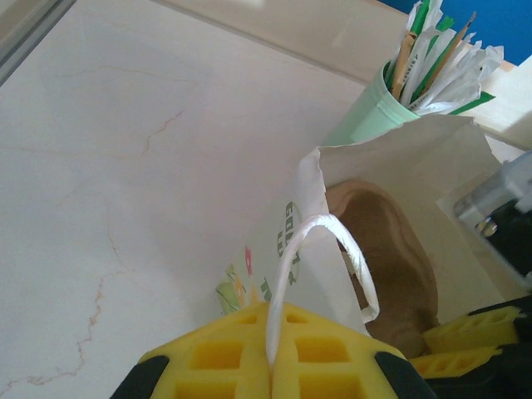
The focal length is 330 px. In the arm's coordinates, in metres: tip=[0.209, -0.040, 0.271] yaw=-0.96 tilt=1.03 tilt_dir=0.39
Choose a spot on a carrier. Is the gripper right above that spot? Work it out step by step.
Carrier: pixel (391, 250)
Spot straight below the gripper: (176, 373)
Offset right in the image ≈ 0.110 m
Offset up in the image ≈ 0.063 m
Image right, in the arm's axes = (cos(yaw), sin(yaw)) = (cos(-0.96), sin(-0.96)) = (0.574, -0.819)
Image up, in the arm's axes = (-sin(yaw), cos(yaw)) = (0.819, 0.574)
Move = offset right × image right + offset up × image up = 0.110 × (0.574, -0.819) + 0.063 × (0.819, 0.574) = (0.115, -0.054) m
Target = tip + move = (0.209, -0.040) + (0.115, -0.054) = (0.324, -0.094) m
Length of the move = √(0.115² + (-0.054)²) = 0.127 m
Lined up (within 0.02 m)? 0.127 ≥ 0.02, so no
